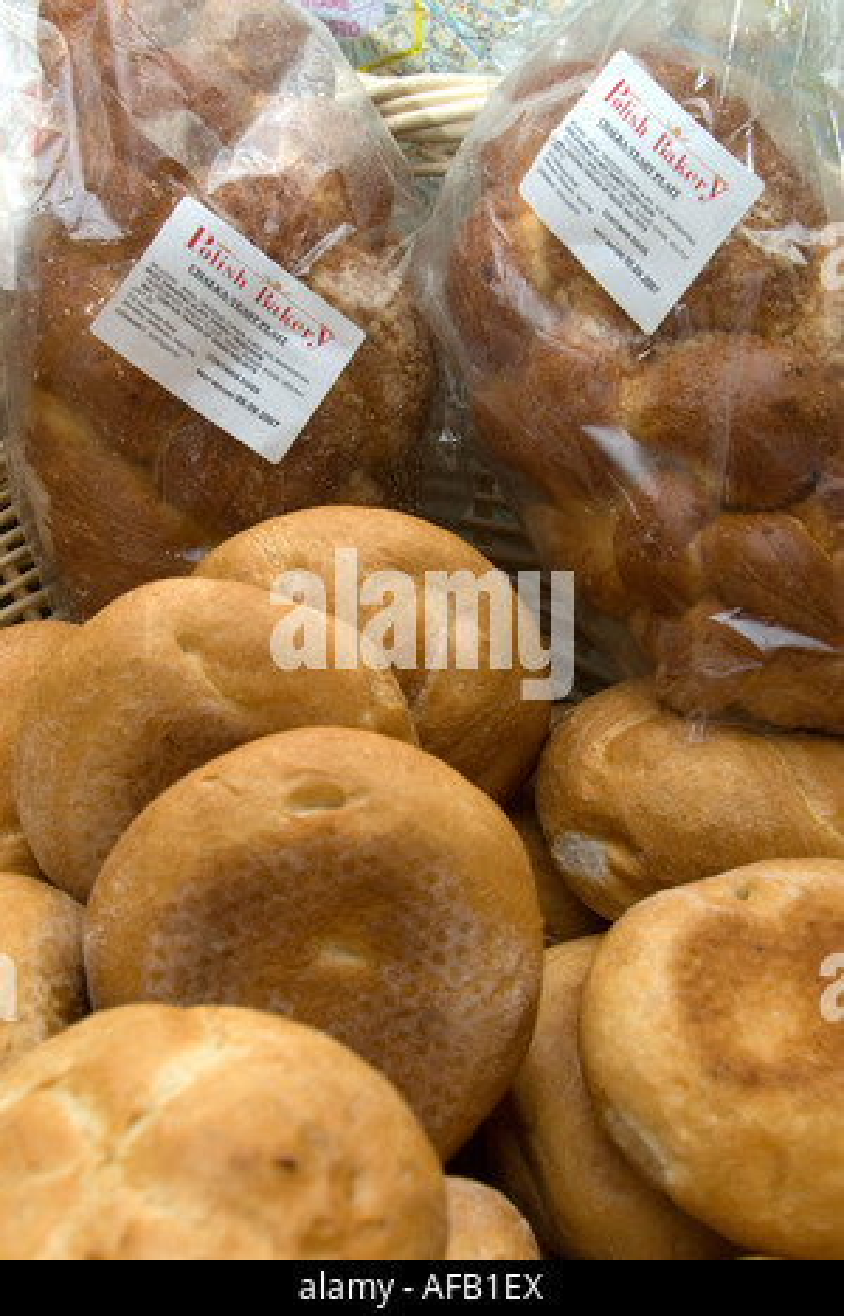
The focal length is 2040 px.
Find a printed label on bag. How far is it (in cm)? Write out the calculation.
Pixel: (640, 192)
Edge pixels: (597, 80), (676, 302)
Span in the image = √((676 − 597)² + (302 − 80)²) = 236 px
Actual span ≈ 6.8 cm
Depth = focal length × actual span ÷ span in the image = 2040 × 6.8 ÷ 236 = 58.8 cm
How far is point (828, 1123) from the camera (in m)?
0.482
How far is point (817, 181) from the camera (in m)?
0.588
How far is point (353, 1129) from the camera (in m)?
0.418
